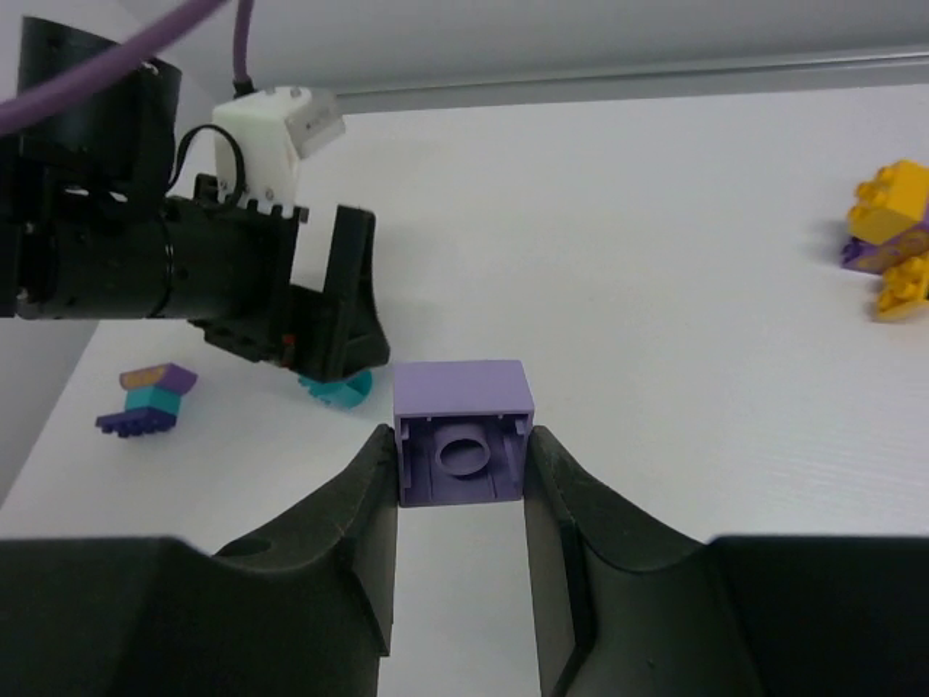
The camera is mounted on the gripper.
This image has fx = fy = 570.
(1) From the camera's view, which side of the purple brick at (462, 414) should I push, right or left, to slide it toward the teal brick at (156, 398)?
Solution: Right
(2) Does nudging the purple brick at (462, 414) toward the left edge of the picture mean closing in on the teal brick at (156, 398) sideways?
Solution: Yes
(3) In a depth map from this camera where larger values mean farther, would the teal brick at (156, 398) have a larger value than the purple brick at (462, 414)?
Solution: Yes
